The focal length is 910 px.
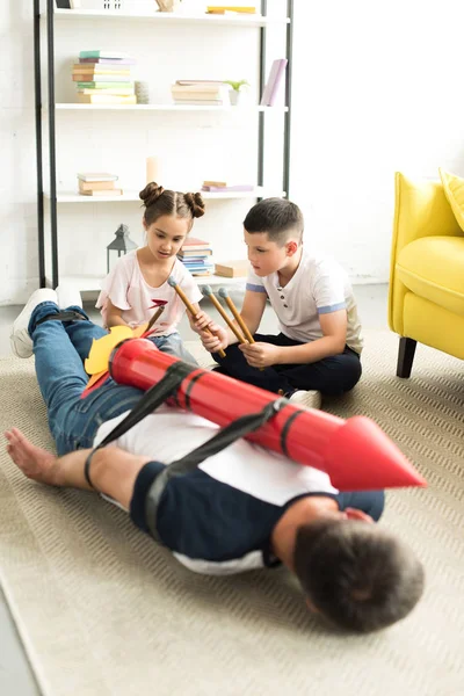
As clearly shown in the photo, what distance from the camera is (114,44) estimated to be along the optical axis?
383 cm

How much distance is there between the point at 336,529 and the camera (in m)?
1.39

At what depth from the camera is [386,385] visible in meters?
2.89

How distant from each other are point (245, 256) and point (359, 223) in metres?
0.61

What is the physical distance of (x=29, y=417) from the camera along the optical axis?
254cm

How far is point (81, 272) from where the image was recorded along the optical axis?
4012mm

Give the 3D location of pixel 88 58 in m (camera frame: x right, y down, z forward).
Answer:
(-0.57, -1.15, 3.62)

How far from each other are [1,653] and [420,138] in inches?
142

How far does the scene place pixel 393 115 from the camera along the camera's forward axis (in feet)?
14.4

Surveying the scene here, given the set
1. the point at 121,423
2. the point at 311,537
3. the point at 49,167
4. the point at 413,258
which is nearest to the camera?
the point at 311,537

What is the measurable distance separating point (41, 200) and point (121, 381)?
1979 millimetres

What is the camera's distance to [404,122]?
14.5ft

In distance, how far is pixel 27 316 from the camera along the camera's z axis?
2824 millimetres

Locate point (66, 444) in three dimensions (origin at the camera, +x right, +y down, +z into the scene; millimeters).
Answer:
(-378, 221, 2078)

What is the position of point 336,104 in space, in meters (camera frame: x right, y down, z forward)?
(0.49, -1.14, 4.27)

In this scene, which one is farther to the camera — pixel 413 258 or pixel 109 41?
pixel 109 41

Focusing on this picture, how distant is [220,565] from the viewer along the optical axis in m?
1.57

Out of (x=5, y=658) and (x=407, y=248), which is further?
(x=407, y=248)

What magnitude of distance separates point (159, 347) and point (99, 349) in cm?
56

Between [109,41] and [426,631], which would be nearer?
[426,631]

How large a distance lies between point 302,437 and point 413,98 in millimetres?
3217

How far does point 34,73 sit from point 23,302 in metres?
0.96

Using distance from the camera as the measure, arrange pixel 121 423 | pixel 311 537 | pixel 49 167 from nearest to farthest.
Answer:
pixel 311 537 → pixel 121 423 → pixel 49 167
